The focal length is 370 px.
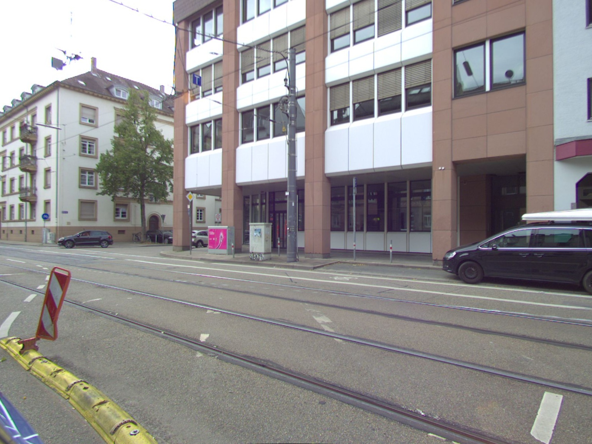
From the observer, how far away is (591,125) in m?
11.0

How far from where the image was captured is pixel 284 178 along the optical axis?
18412mm

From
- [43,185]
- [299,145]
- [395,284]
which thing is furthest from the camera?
[43,185]

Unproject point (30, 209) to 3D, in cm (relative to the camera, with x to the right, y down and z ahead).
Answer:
(-2938, -131, 4058)

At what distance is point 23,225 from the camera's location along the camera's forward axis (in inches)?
1645

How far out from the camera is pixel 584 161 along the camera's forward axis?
11078 mm

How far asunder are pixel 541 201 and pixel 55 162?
131 ft

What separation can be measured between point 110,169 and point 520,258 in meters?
33.8

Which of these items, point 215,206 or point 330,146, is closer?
point 330,146

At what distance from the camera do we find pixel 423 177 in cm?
1705

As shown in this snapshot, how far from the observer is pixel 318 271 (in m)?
14.1

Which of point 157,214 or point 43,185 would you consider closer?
point 43,185

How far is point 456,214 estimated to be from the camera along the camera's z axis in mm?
13724

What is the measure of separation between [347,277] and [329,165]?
20.2ft

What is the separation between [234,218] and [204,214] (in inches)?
1219

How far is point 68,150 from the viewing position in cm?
3610

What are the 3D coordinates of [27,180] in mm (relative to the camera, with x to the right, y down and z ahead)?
(-30173, -4553, 41233)

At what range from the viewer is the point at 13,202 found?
145 ft

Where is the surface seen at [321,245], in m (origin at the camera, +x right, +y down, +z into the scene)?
(1.17, 1.06, 16.81)

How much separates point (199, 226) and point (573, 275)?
44788mm

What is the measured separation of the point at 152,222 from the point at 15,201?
16.6 meters

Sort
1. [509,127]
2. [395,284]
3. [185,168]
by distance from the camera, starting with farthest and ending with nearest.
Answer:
[185,168], [509,127], [395,284]

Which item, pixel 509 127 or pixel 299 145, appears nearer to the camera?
pixel 509 127
